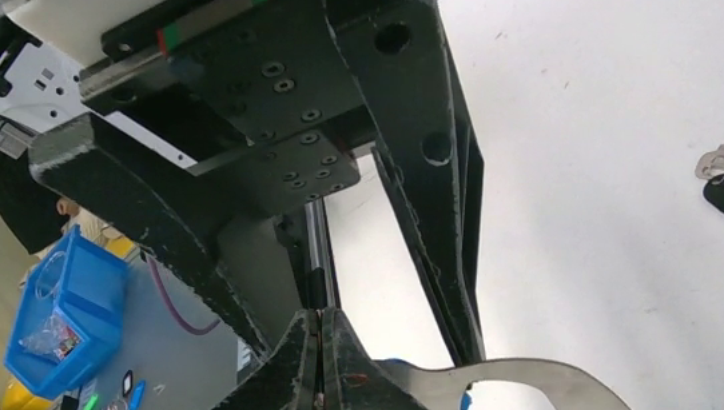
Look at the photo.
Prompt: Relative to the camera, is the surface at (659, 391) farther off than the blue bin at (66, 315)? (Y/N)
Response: N

